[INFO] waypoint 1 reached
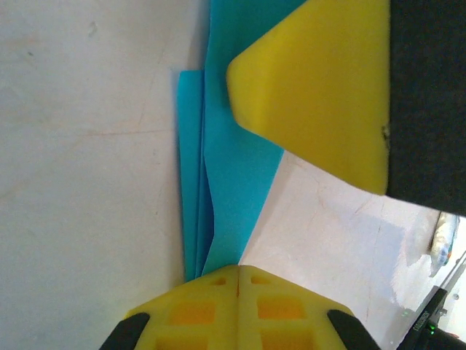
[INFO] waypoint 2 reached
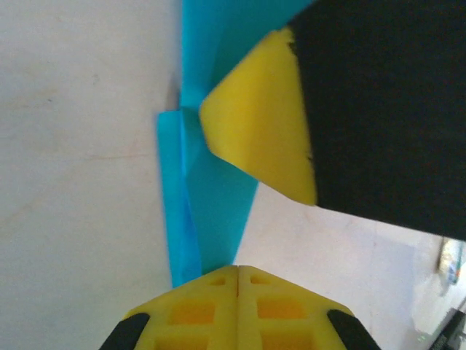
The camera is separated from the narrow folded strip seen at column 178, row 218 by 4 inches.
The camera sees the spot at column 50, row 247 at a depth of 3 inches.
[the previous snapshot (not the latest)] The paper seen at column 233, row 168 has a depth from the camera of 3 inches.
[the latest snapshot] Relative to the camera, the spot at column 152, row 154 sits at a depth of 3 inches.
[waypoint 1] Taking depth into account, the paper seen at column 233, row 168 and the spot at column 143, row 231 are 1 inch apart.
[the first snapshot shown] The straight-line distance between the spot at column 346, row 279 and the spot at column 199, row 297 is 5 inches.
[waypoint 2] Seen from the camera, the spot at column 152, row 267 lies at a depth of 3 inches.
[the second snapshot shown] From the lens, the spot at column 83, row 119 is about 3 inches away.
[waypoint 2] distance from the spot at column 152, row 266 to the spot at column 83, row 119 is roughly 2 inches
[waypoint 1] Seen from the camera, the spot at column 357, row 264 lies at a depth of 7 inches.
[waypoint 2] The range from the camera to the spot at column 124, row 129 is 3 inches.
